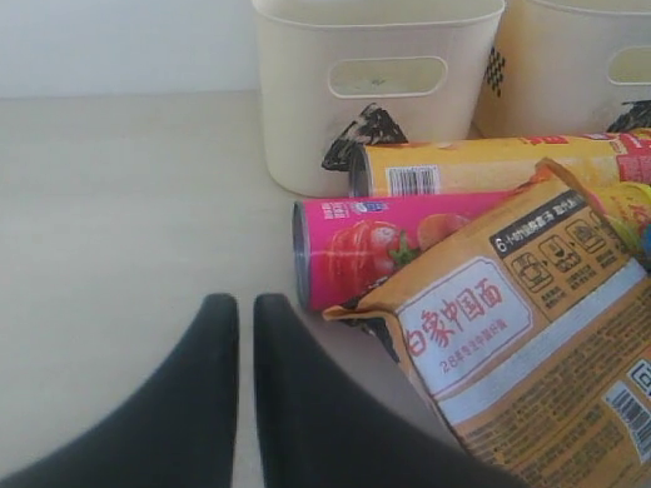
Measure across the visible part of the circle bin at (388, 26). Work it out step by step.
Actual size ≈ 16.1 cm
Opposite edges: (260, 77), (487, 56)
Size in the image = sqrt((487 - 260)^2 + (77 - 56)^2) = 228 px
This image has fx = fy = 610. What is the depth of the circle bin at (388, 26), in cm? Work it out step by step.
Depth = focal length * actual size / size in the image = 610 * 16.1 / 228 = 43.1 cm
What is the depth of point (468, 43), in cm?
41.6
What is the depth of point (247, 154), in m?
0.577
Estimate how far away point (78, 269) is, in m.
0.437
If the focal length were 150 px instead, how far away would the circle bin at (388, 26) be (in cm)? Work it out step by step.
Depth = focal length * actual size / size in the image = 150 * 16.1 / 228 = 10.6 cm
